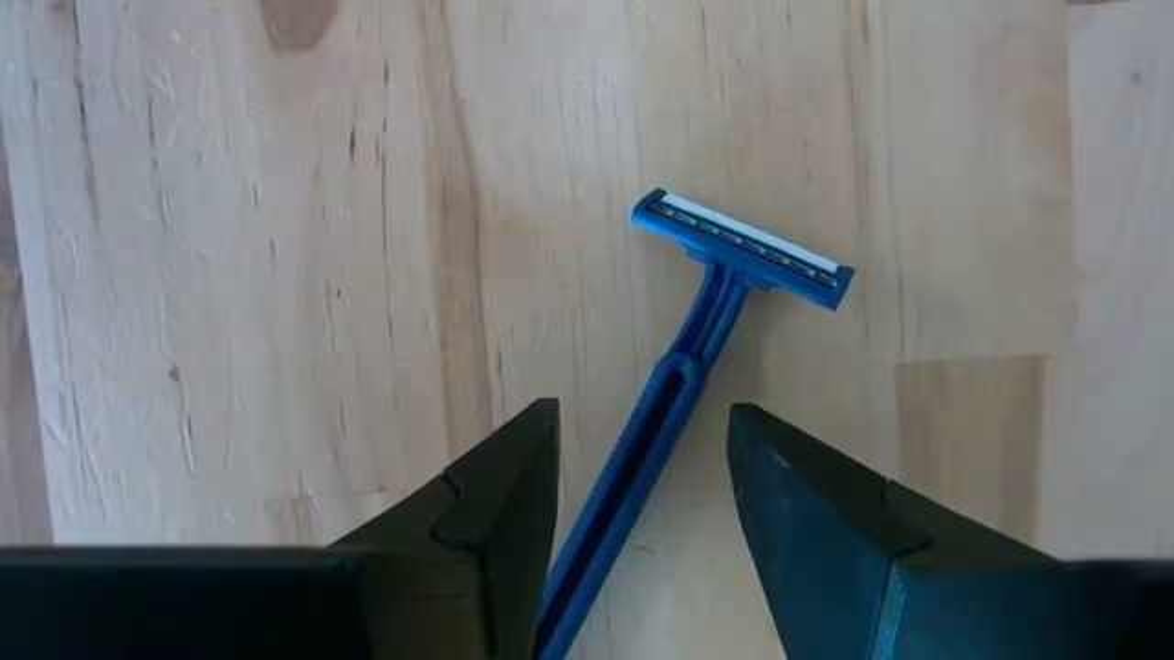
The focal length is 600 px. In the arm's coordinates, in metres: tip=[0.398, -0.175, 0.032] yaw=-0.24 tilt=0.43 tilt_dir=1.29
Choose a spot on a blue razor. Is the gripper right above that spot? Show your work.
Blue razor: pixel (707, 367)
Spot straight below the gripper: (643, 435)
Error right in the picture ≈ 0.013 m
Error up in the picture ≈ 0.014 m
Picture right, in the arm's axes = (cos(yaw), sin(yaw)) = (cos(-0.24), sin(-0.24)) = (0.971, -0.238)
Picture up, in the arm's axes = (-sin(yaw), cos(yaw)) = (0.238, 0.971)
Move = error right × picture right + error up × picture up = 0.013 × (0.971, -0.238) + 0.014 × (0.238, 0.971) = (0.016, 0.011) m
New position = tip + move = (0.398, -0.175) + (0.016, 0.011) = (0.414, -0.164) m
Distance to move = √(0.016² + 0.011²) = 0.019 m
Lined up (within 0.02 m)? 0.019 < 0.02, so yes
